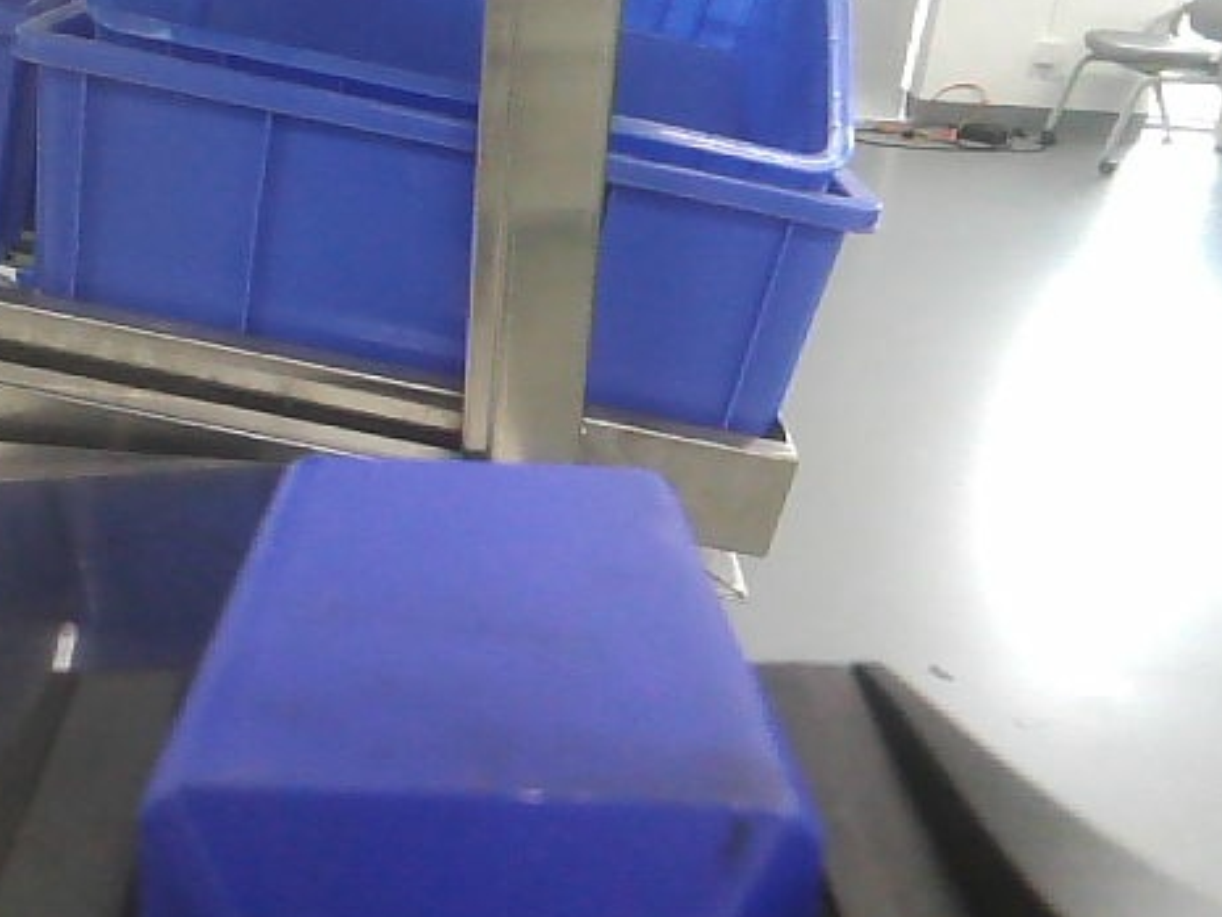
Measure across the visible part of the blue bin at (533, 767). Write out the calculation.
True size ≈ 3.8 cm
Edges: (158, 767), (792, 767)
Size in the image = 792 - 158 = 634 px
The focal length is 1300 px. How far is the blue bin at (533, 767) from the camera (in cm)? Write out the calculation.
Distance = focal length * true size / size in the image = 1300 * 3.8 / 634 = 7.8 cm
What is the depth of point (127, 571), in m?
0.60
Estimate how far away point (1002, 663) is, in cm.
172.4
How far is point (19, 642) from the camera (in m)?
0.54
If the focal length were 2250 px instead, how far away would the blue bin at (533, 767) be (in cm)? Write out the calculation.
Distance = focal length * true size / size in the image = 2250 * 3.8 / 634 = 13.5 cm
